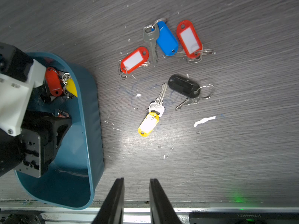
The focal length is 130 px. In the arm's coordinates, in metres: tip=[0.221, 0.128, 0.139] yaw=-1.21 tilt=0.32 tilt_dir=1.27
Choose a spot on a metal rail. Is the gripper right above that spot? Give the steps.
Metal rail: pixel (218, 209)
Where the gripper would land: (160, 123)
Offset right in the picture ≈ 0.115 m
Offset up in the picture ≈ -0.147 m
Picture right, in the arm's axes = (cos(yaw), sin(yaw)) = (cos(-1.21), sin(-1.21)) = (0.353, -0.936)
Picture up, in the arm's axes = (-sin(yaw), cos(yaw)) = (0.936, 0.353)
Move = offset right × picture right + offset up × picture up = 0.115 × (0.353, -0.936) + (-0.147) × (0.936, 0.353) = (-0.097, -0.160) m
Goal = tip + move = (0.221, 0.128) + (-0.097, -0.160) = (0.124, -0.032) m
Length of the move = √((-0.097)² + (-0.160)²) = 0.187 m
Lined up (within 0.02 m)? 0.187 ≥ 0.02, so no
